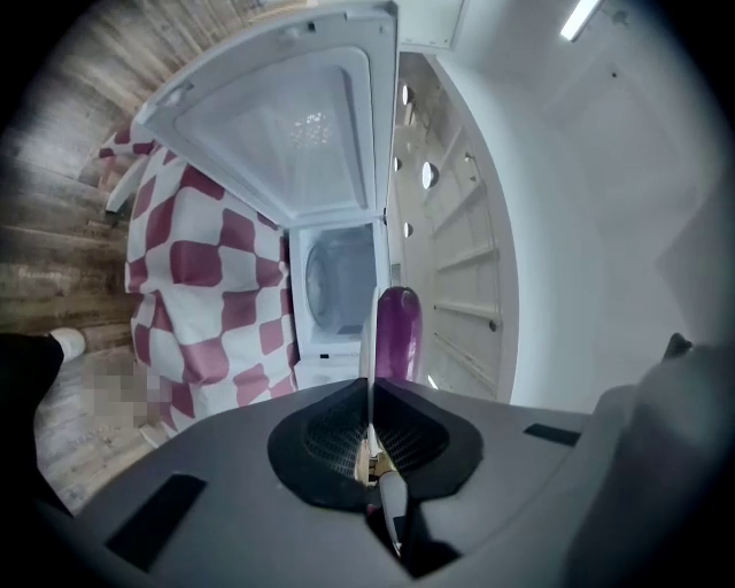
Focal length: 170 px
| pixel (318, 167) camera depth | 20.6 cm. |
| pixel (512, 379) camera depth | 122.5 cm. |
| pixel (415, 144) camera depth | 440.0 cm. |
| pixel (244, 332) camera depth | 23.5 cm. |
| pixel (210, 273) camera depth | 18.0 cm. |
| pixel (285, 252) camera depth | 39.4 cm. |
